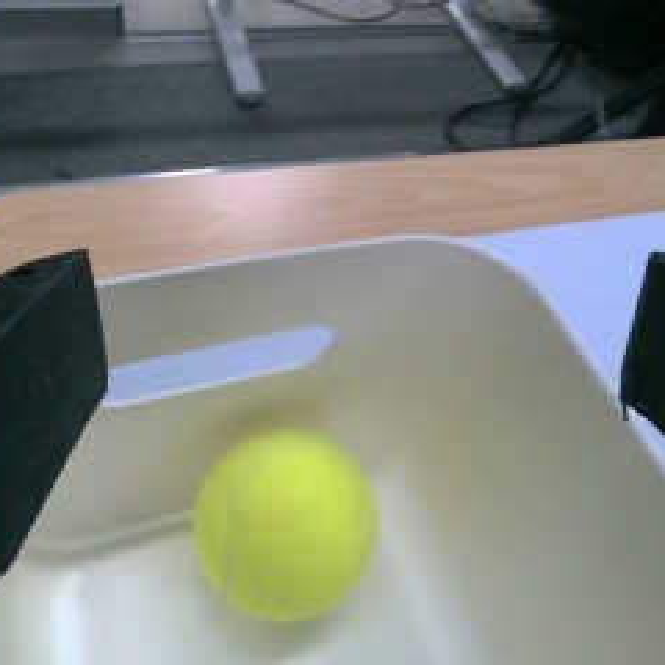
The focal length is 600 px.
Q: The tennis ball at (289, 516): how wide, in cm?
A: approx. 6.8 cm
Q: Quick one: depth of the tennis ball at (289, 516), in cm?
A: approx. 21.0 cm
